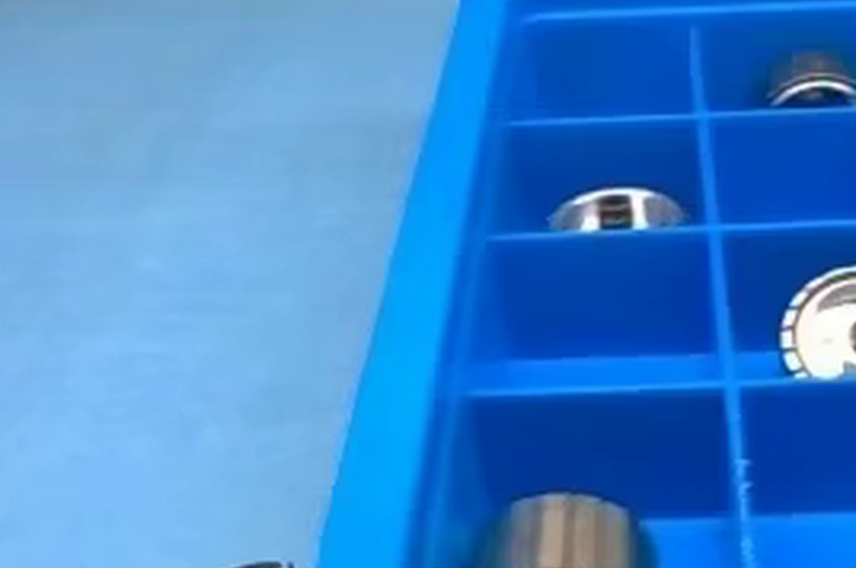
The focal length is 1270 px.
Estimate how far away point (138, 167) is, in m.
0.438
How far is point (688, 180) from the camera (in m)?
0.306
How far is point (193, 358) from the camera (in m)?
0.352
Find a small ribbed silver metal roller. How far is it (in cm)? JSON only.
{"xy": [563, 550], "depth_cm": 21.8}
